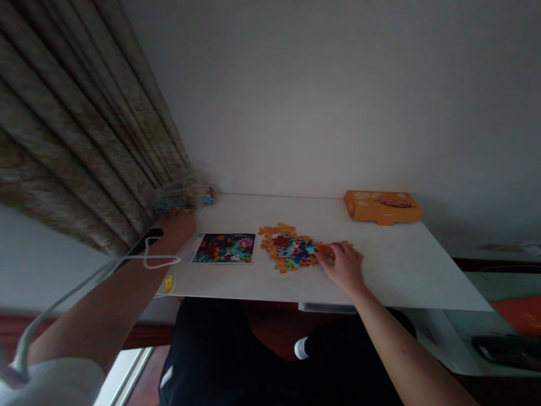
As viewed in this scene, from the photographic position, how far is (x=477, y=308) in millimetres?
370

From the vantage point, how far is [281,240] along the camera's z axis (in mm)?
503

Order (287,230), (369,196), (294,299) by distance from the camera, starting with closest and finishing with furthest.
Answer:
(294,299) < (287,230) < (369,196)

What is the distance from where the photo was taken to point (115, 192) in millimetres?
407

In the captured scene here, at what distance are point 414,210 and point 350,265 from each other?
15.21 inches

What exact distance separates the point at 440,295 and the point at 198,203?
2.487 ft

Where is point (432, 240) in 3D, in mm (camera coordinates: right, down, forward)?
(505, 156, 512)

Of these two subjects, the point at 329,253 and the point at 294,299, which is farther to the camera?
the point at 329,253

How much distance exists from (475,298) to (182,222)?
761 mm

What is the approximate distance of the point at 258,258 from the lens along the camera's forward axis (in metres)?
0.48

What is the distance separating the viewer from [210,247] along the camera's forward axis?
0.51 m

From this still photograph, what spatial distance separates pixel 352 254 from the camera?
1.424 ft

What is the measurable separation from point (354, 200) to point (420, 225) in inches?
9.46

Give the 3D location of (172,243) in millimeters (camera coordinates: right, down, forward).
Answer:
(-227, 125, 424)

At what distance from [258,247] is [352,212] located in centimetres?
34.8

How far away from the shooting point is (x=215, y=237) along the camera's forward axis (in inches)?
21.41

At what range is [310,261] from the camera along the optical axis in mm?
442

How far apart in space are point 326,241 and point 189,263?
0.38 m

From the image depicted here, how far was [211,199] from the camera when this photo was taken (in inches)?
26.23

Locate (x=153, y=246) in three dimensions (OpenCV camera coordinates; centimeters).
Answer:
(-26.1, 13.1, 41.1)

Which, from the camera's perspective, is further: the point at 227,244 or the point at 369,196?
the point at 369,196

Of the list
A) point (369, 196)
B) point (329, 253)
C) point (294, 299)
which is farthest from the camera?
point (369, 196)
